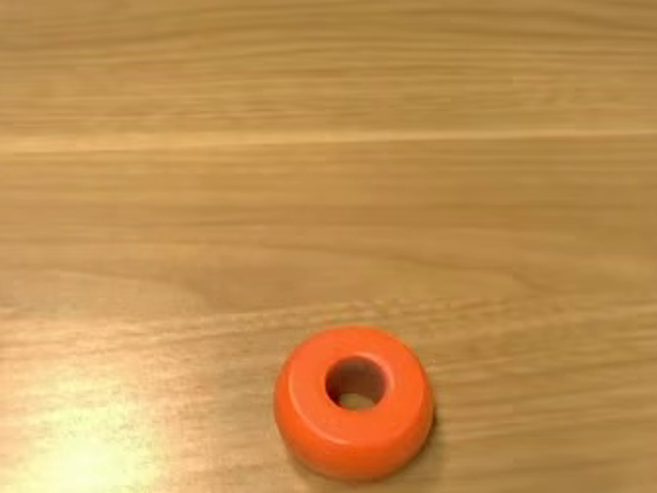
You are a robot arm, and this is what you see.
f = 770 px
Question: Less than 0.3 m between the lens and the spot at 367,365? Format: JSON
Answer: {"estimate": true}

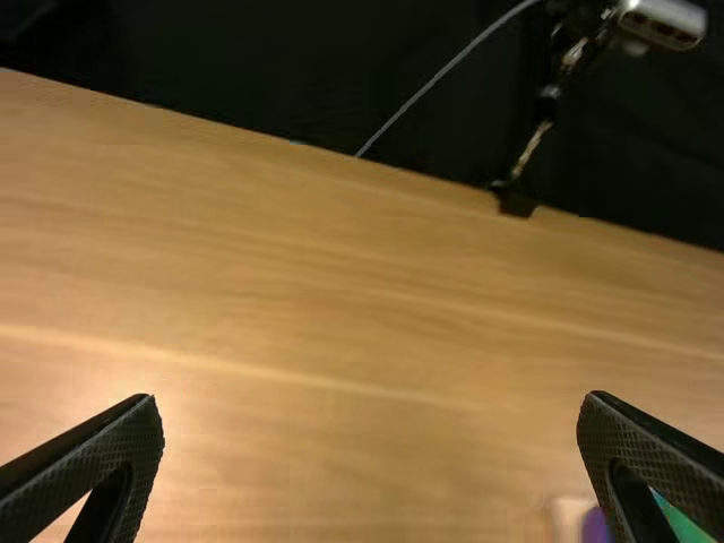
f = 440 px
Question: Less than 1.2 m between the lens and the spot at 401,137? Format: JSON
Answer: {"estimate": true}

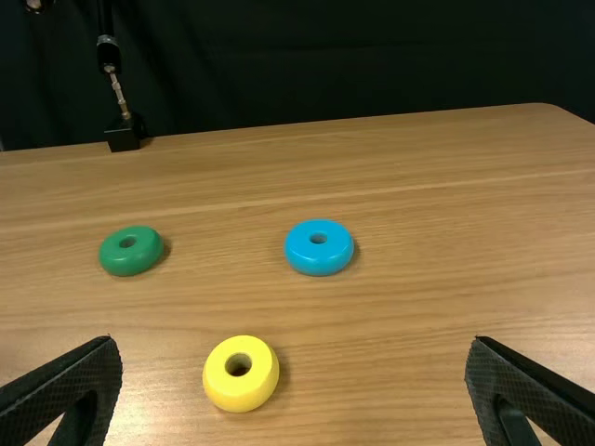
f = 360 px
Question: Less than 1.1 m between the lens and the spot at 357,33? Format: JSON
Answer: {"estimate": true}

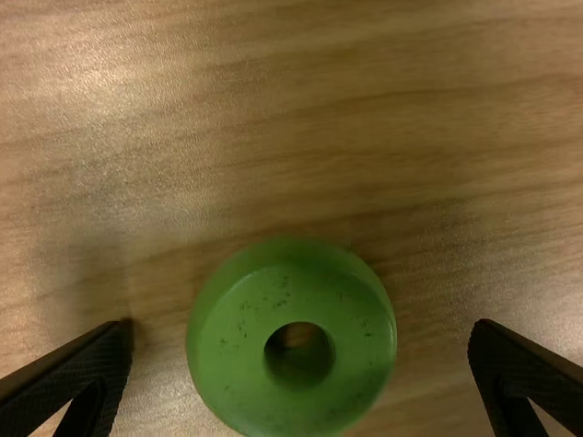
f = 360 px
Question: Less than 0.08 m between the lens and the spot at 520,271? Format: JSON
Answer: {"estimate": false}

